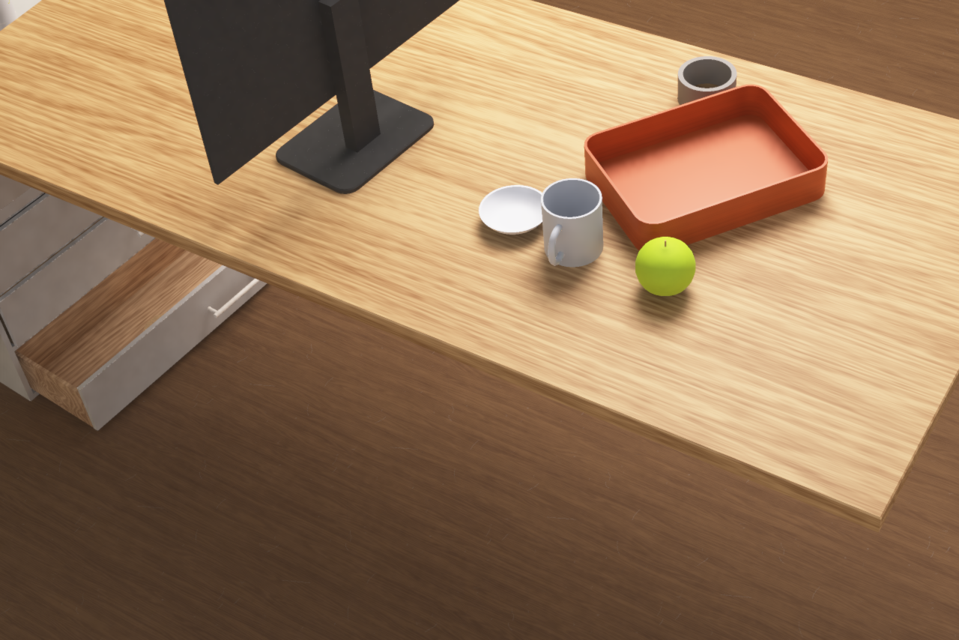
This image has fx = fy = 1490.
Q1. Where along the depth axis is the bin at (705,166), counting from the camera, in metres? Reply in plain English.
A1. Roughly 2.25 m from the viewpoint.

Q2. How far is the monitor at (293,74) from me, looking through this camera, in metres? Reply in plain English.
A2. Roughly 2.18 m.

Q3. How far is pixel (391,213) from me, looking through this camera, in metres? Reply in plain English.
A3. Somewhere near 2.24 m.

